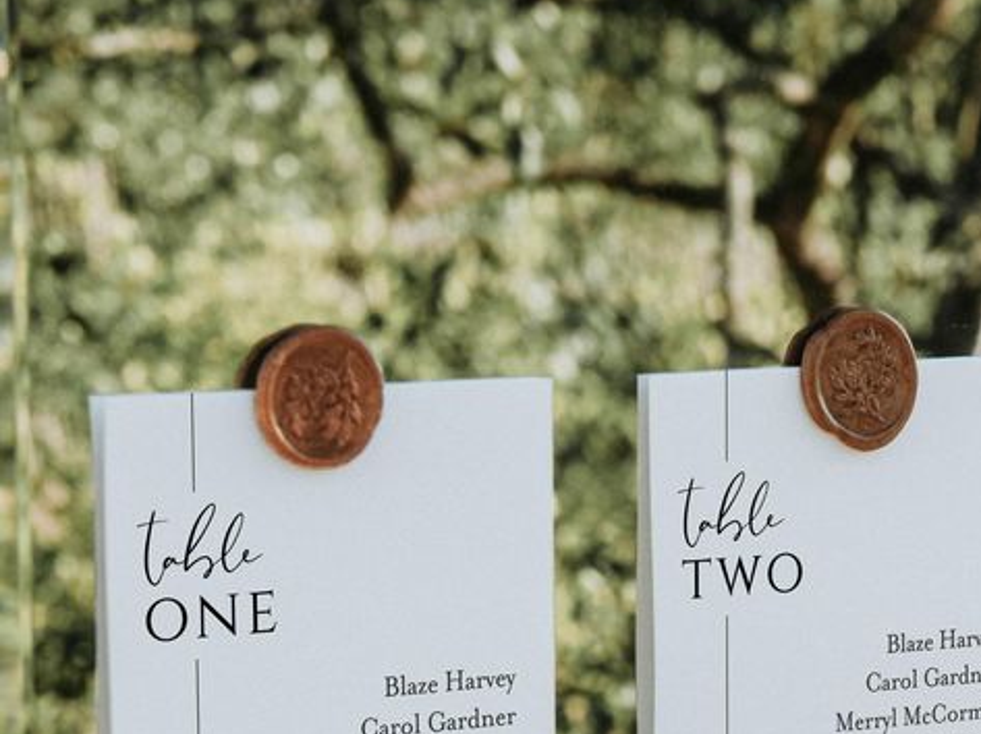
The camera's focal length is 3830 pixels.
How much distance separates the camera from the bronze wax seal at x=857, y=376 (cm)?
Roughly 89.5 centimeters.
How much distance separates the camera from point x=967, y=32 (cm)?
Roughly 90.4 centimeters.
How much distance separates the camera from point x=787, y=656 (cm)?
Roughly 89.6 centimeters.
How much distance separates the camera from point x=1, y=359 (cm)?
Roughly 82.3 centimeters.
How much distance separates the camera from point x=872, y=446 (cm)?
Roughly 89.9 centimeters.
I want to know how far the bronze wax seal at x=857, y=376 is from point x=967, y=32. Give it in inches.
About 3.4 inches.
